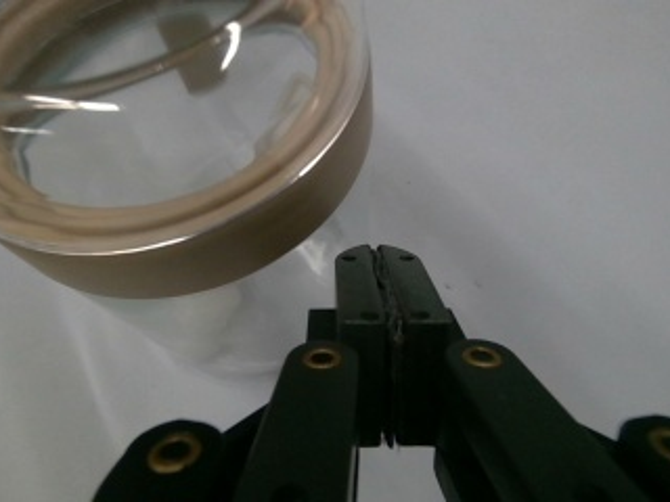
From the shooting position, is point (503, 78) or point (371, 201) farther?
point (503, 78)

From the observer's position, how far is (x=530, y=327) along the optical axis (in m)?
0.149

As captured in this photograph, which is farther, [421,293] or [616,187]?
[616,187]

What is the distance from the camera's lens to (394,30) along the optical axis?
21.5 centimetres

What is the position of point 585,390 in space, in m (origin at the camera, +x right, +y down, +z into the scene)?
(0.077, 0.043, 0.140)

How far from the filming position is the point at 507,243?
163mm

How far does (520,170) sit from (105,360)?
0.544ft

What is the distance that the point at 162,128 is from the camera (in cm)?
20.0

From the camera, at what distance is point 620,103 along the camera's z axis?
0.189m

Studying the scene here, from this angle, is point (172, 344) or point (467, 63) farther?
point (467, 63)

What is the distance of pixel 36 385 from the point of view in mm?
150

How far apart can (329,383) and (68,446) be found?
0.392 ft

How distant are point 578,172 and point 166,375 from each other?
167 mm

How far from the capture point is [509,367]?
0.067m

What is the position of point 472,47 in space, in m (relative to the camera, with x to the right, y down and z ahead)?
(0.063, -0.094, 0.208)

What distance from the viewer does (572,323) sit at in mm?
149
